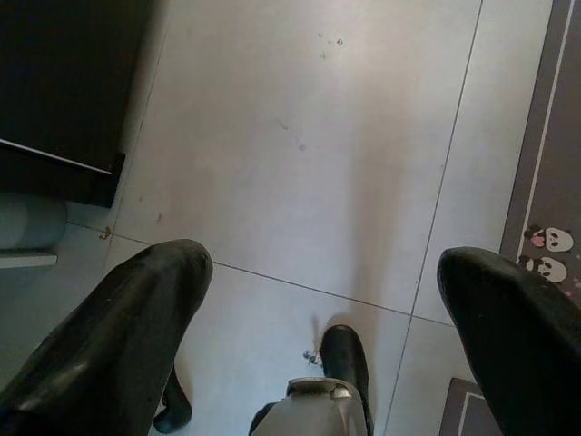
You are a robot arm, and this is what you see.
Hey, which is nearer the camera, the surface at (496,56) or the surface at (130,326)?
the surface at (130,326)
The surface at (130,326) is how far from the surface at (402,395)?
around 66.6 cm
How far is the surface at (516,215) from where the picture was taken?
around 61.5 cm
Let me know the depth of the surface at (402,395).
around 62.2 cm
